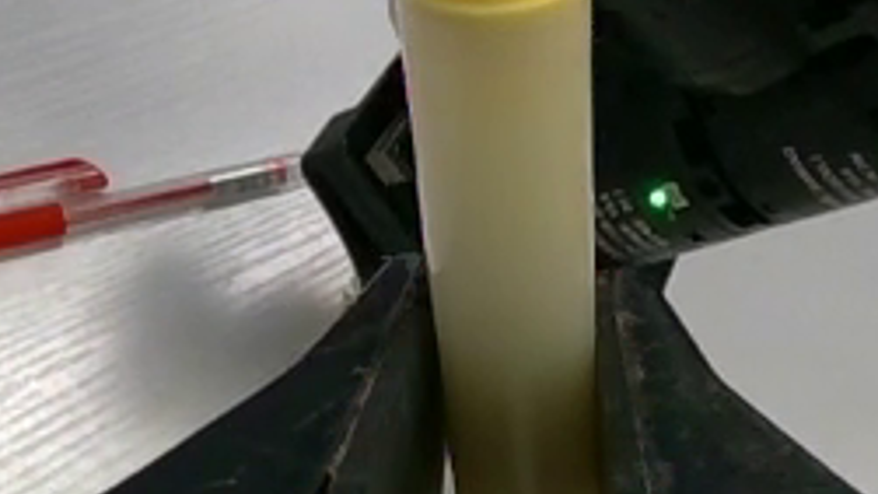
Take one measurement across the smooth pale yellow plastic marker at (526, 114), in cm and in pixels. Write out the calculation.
Actual span ≈ 1.4 cm
Edges: (415, 125), (590, 109)
Span in pixels = √((590 − 415)² + (125 − 109)²) = 176 px
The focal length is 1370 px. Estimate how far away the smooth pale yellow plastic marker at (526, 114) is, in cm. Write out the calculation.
Distance from the camera = focal length × actual span ÷ span in pixels = 1370 × 1.4 ÷ 176 = 10.9 cm
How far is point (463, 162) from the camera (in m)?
0.110
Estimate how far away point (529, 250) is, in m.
0.115
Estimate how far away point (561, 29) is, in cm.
10.5
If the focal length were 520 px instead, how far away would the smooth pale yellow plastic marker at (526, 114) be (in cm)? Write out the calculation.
Distance from the camera = focal length × actual span ÷ span in pixels = 520 × 1.4 ÷ 176 = 4.1 cm
